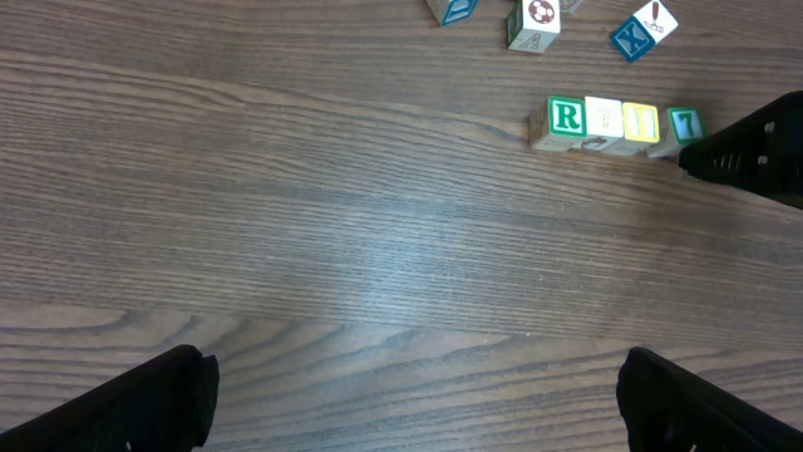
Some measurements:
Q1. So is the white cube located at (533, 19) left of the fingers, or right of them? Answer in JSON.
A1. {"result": "right"}

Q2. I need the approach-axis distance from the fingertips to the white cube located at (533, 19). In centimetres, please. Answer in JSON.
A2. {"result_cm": 27.3}

